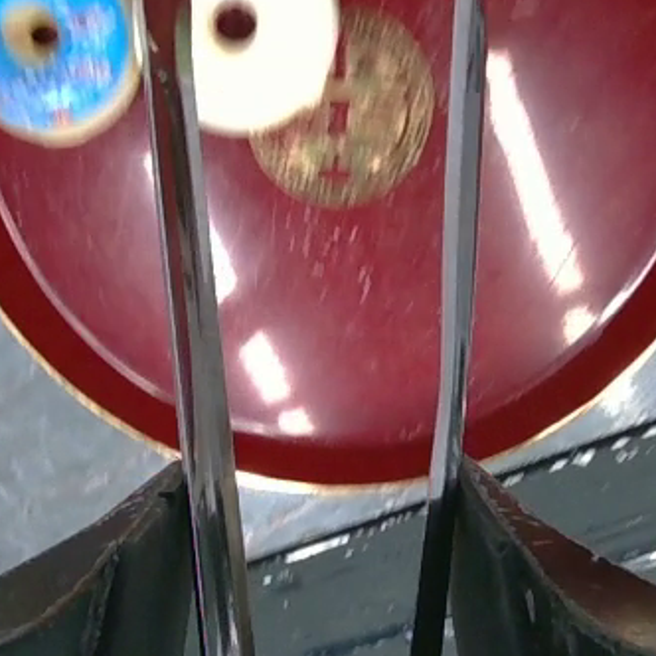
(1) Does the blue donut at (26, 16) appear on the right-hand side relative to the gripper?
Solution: no
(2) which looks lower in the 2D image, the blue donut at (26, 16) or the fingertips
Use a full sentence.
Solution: In the 2D image, the fingertips appear lower than the blue donut at (26, 16).
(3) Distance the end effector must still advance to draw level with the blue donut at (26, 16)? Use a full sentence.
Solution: The gripper's remaining advance to be level with the blue donut at (26, 16) is 0.177 metres.
